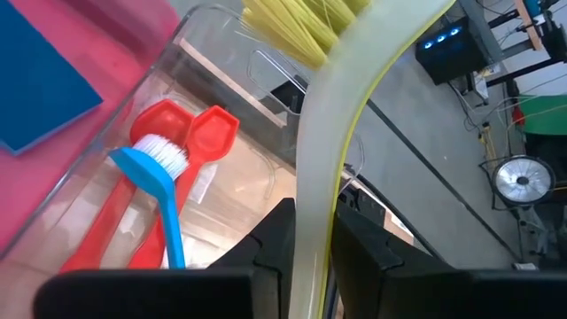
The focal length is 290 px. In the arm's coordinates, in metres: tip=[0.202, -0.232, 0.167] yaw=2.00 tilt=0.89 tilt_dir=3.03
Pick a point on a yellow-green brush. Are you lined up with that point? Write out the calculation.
Yellow-green brush: at (312, 159)
Where the gripper would land if lowered straight down: (191, 241)
Gap right in the image ≈ -0.017 m, ignoring height (the point only appears right of the landing spot because of the viewpoint)
Gap up in the image ≈ 0.009 m
Image right, in the arm's axes = (cos(yaw), sin(yaw)) = (cos(2.00), sin(2.00)) = (-0.416, 0.909)
Image up, in the arm's axes = (-sin(yaw), cos(yaw)) = (-0.909, -0.416)
Move = gap right · image right + gap up · image up = -0.017 · (-0.416, 0.909) + 0.009 · (-0.909, -0.416) = (-0.001, -0.019) m
Target = tip + move = (0.202, -0.232) + (-0.001, -0.019) = (0.201, -0.251) m
Distance to move = √((-0.001)² + (-0.019)²) = 0.019 m
Lined up (within 0.02 m)? 0.019 < 0.02, so yes
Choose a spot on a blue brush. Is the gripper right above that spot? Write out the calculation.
Blue brush: at (159, 191)
Where the gripper would land if lowered straight down: (191, 241)
Gap right in the image ≈ -0.035 m
Gap up in the image ≈ 0.031 m
Image right, in the arm's axes = (cos(yaw), sin(yaw)) = (cos(2.00), sin(2.00)) = (-0.416, 0.909)
Image up, in the arm's axes = (-sin(yaw), cos(yaw)) = (-0.909, -0.416)
Move = gap right · image right + gap up · image up = -0.035 · (-0.416, 0.909) + 0.031 · (-0.909, -0.416) = (-0.014, -0.045) m
Target = tip + move = (0.202, -0.232) + (-0.014, -0.045) = (0.188, -0.277) m
Distance to move = √((-0.014)² + (-0.045)²) = 0.047 m
Lined up (within 0.02 m)? 0.047 ≥ 0.02, so no
